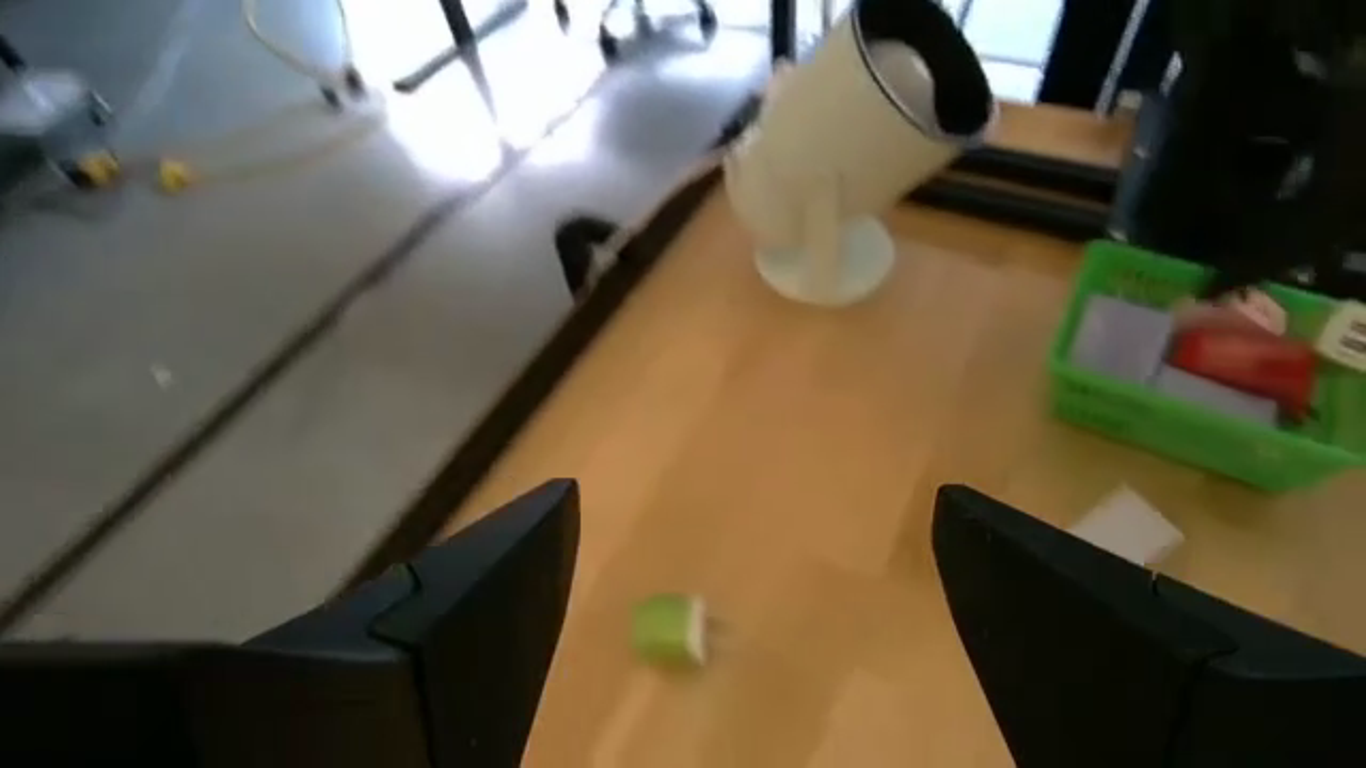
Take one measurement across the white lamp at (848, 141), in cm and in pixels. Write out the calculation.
Physical size: about 10.5 cm
Edge pixels: (771, 88), (912, 185)
Apparent size = sqrt((912 - 771)^2 + (185 - 88)^2) = 171 px
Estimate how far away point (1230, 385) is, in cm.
36.8
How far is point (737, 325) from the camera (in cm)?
49.7
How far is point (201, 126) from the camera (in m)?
2.52
